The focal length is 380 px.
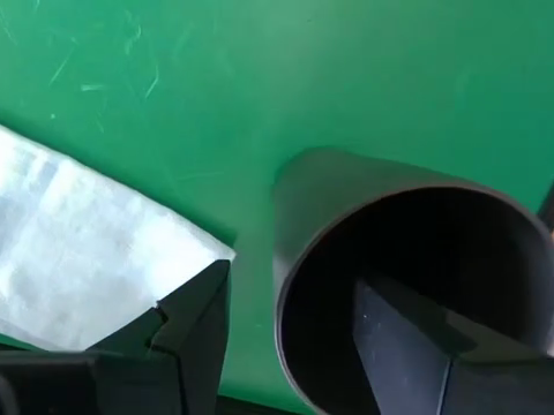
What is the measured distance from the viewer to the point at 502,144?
288 mm

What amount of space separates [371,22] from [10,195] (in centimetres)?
26.1

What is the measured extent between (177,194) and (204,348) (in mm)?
194

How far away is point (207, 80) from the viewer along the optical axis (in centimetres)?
23.9

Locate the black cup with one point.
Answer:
(413,265)

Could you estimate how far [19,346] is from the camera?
0.850ft

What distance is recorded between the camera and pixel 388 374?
8.0 cm

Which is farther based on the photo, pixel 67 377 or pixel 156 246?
pixel 156 246

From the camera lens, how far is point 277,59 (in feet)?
0.796

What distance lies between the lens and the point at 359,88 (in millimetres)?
258

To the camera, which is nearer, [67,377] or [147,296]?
[67,377]

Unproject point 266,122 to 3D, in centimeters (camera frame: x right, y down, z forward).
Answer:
(-0.8, -5.7, 25.3)

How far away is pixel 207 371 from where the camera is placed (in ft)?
0.250

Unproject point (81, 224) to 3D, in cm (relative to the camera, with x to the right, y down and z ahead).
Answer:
(-13.4, 1.2, 24.8)

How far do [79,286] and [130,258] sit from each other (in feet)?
0.141

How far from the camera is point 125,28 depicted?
22.1cm

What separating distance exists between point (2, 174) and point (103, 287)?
0.328 ft
